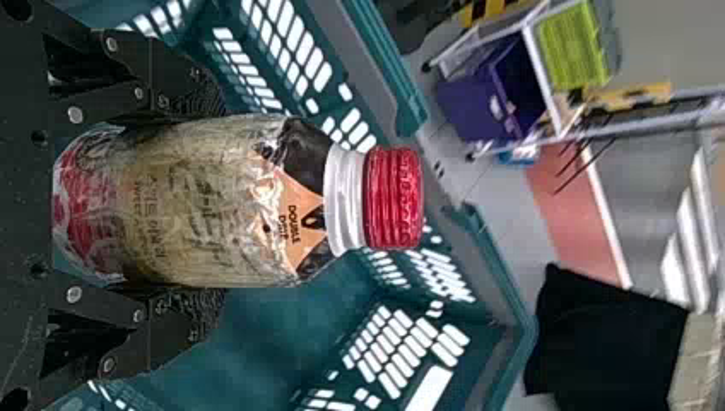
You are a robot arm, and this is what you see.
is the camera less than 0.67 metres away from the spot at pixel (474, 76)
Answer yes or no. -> no
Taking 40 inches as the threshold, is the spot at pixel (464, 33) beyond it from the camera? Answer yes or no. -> yes
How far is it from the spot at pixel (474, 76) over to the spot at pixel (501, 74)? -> 174 millimetres
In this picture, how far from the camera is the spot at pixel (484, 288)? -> 381 millimetres
